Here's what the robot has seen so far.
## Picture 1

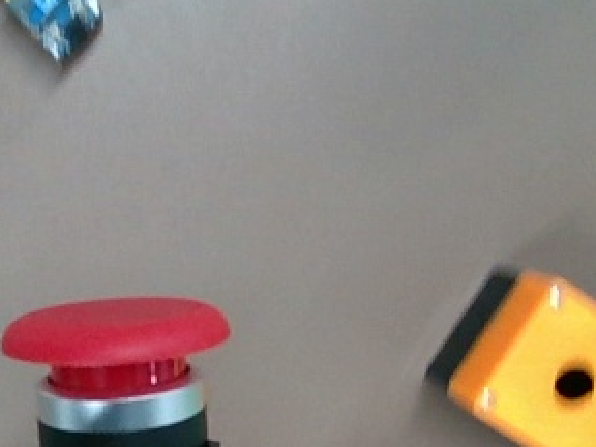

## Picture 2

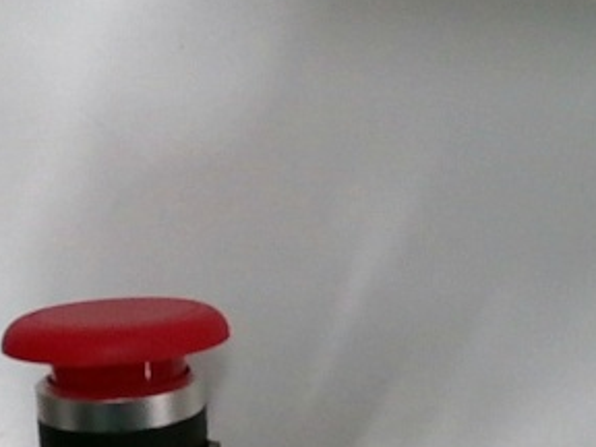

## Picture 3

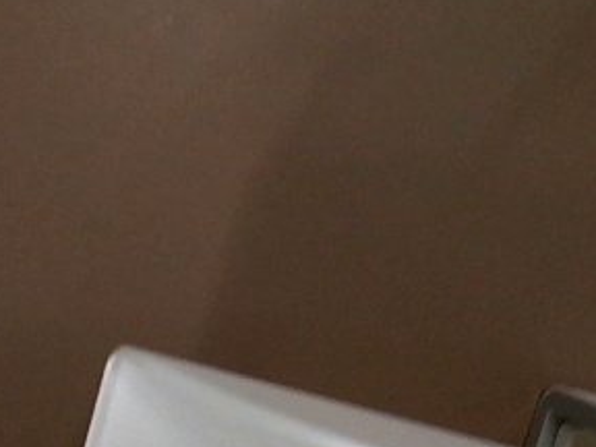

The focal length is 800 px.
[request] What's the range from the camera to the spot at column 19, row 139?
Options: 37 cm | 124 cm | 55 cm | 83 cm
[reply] 37 cm
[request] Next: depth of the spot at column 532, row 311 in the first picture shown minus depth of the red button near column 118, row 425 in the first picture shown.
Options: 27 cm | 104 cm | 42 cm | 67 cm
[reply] 27 cm
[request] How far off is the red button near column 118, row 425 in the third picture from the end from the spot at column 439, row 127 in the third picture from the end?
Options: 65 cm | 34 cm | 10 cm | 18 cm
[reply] 34 cm
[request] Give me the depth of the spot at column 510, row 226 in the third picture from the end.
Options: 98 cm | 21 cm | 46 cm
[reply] 46 cm
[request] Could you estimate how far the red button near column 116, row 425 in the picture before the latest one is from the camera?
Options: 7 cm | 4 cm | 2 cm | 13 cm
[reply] 13 cm
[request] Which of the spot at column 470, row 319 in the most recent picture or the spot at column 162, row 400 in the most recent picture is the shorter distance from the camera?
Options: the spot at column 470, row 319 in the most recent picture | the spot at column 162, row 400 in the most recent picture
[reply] the spot at column 162, row 400 in the most recent picture
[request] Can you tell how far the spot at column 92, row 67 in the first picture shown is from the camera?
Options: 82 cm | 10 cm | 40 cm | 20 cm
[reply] 40 cm
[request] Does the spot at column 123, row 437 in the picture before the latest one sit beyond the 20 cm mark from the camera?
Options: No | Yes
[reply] No
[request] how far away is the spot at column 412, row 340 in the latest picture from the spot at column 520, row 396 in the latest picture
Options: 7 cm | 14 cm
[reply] 7 cm
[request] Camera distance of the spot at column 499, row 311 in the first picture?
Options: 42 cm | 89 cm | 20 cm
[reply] 42 cm
